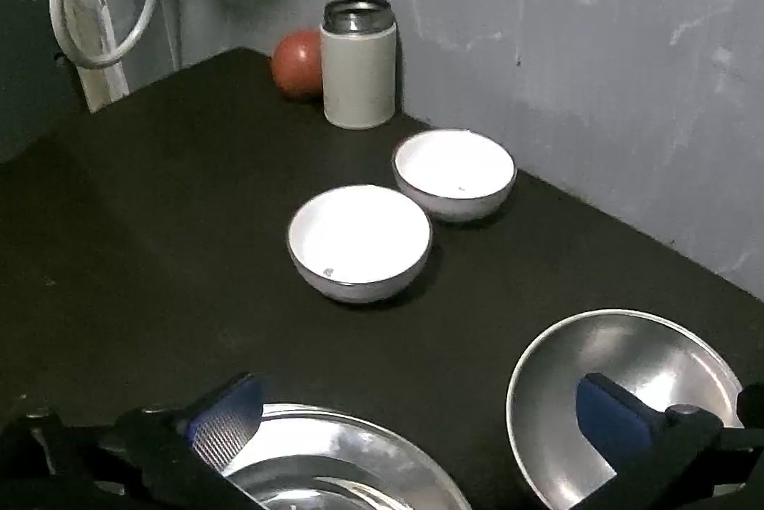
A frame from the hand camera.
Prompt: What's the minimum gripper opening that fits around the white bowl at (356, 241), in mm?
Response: 85 mm

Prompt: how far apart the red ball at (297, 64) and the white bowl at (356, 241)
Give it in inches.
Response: 8.6 in

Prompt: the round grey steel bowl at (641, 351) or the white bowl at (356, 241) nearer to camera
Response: the round grey steel bowl

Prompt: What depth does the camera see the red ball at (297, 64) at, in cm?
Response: 46.0 cm

